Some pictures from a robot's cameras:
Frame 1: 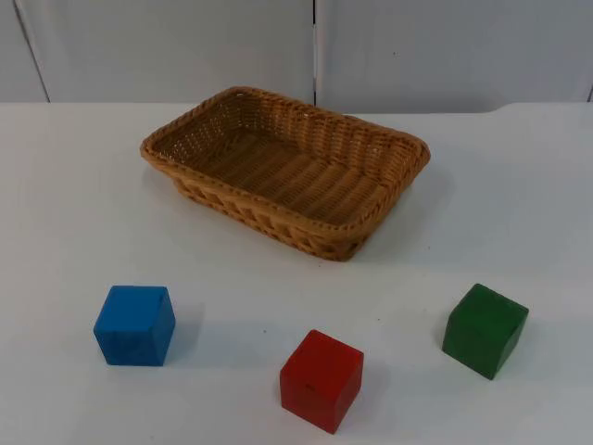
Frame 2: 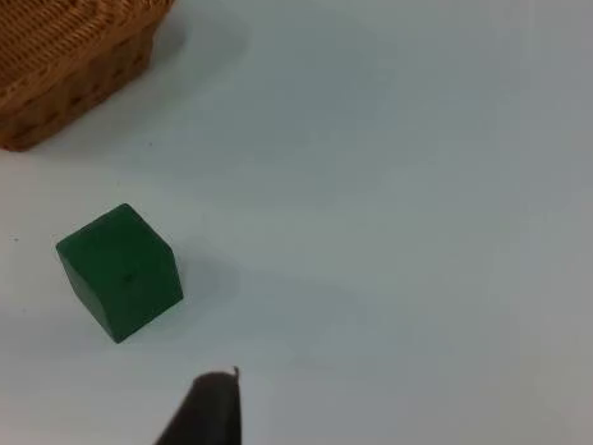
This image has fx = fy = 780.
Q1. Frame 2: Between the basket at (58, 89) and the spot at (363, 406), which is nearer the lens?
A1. The spot at (363, 406)

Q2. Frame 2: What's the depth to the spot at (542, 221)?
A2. 50 cm

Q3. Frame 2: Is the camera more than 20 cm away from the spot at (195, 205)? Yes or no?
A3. Yes

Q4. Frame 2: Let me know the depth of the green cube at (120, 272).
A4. 42 cm

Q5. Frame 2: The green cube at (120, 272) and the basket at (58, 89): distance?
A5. 17 cm

